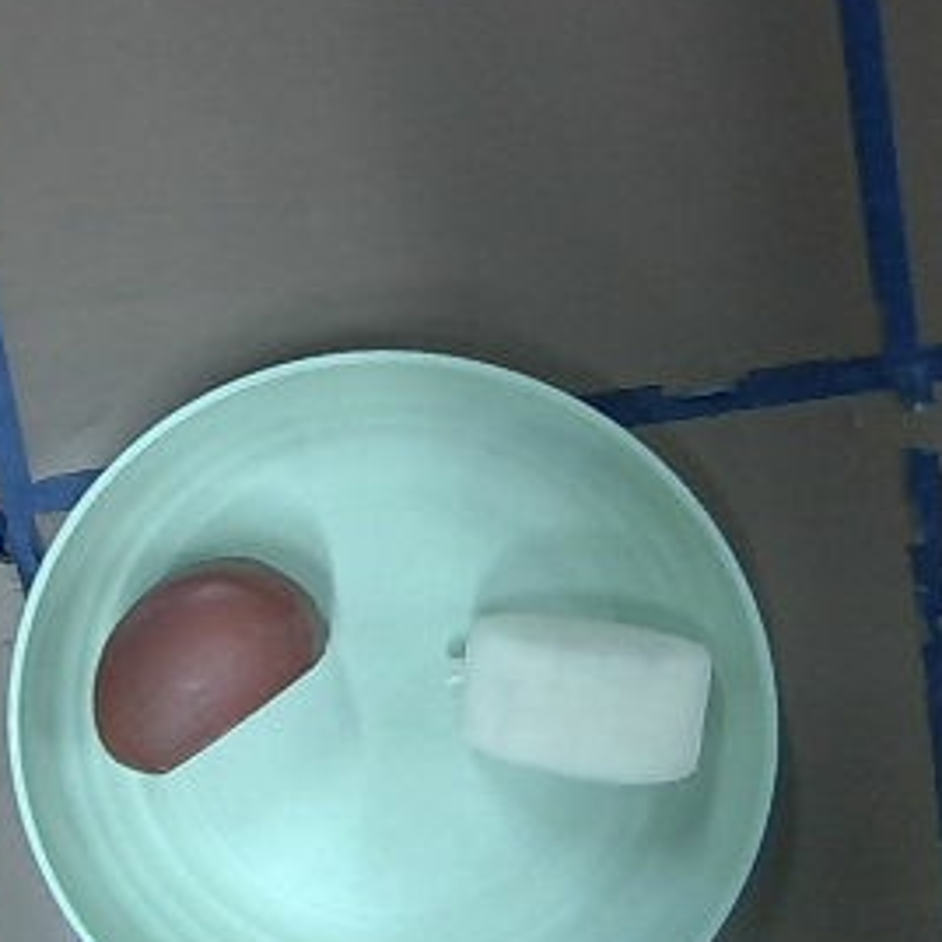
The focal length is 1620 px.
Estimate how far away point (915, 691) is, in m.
0.44
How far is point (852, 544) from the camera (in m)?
0.44
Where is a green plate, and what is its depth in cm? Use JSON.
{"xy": [365, 908], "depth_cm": 45.4}
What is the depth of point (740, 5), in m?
0.42
